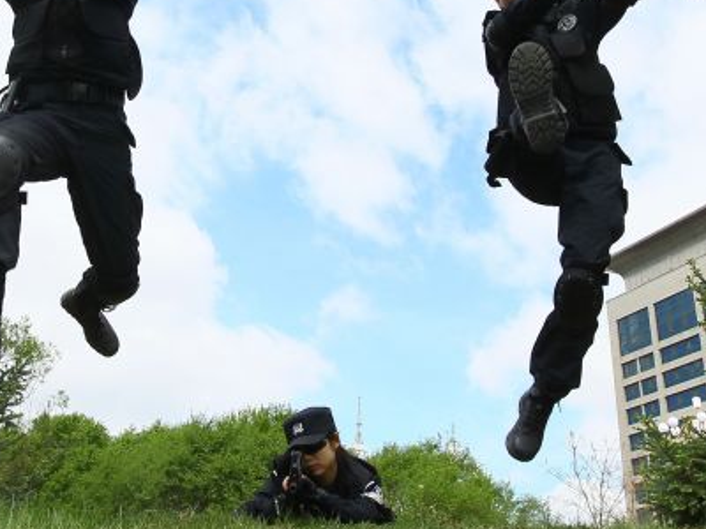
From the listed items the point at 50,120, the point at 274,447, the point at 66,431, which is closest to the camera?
the point at 50,120

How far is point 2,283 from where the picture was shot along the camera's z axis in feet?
13.9

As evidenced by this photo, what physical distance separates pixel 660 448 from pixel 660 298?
66336mm

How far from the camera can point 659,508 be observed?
12555mm

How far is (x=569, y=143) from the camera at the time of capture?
5.03 m

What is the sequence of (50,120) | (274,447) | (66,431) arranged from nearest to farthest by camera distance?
(50,120)
(274,447)
(66,431)

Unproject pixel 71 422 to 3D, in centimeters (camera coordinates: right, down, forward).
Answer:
(-734, 411, 2705)

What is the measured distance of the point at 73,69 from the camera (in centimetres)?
468

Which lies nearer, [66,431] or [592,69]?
[592,69]

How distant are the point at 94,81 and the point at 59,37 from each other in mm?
257

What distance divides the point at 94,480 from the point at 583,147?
17709 mm

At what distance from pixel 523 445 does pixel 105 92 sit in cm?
269

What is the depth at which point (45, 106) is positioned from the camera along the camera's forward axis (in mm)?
4679

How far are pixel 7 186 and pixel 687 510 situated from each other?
9965 mm

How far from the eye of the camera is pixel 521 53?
4.71 meters

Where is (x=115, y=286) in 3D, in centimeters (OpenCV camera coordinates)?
(-121, 11, 525)

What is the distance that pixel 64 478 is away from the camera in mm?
22239

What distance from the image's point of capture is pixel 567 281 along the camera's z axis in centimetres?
497

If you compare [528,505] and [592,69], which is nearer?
[592,69]

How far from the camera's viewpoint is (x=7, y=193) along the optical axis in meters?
4.29

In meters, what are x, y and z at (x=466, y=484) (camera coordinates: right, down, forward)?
(2.08, 4.08, 20.17)

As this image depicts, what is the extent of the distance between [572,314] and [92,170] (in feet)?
7.79

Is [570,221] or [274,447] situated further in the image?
[274,447]
